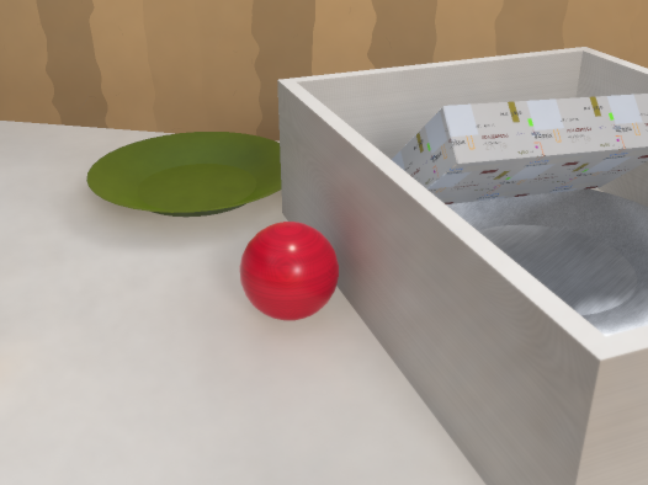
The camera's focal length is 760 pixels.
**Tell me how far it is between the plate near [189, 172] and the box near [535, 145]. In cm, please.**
35.2 centimetres

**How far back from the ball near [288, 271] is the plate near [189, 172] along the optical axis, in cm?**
26.2 centimetres

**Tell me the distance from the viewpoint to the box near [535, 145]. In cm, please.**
52.6 centimetres

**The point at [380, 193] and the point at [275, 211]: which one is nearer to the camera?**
The point at [380, 193]

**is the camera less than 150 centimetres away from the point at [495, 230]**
Yes

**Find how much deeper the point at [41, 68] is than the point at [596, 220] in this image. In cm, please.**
35.9 centimetres

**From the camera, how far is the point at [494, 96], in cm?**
67.8 centimetres

